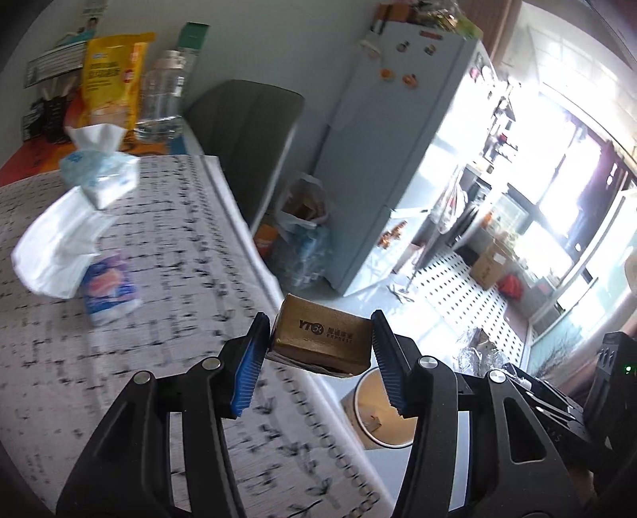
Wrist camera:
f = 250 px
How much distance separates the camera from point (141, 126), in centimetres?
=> Roughly 40.7 cm.
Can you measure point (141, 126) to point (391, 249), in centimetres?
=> Roughly 119.7 cm.
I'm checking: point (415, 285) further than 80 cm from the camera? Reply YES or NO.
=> YES.
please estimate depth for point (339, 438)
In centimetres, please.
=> Roughly 16.2 cm.
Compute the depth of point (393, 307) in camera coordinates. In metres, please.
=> Roughly 1.418 m.
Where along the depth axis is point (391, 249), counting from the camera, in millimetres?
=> Roughly 1253 mm.
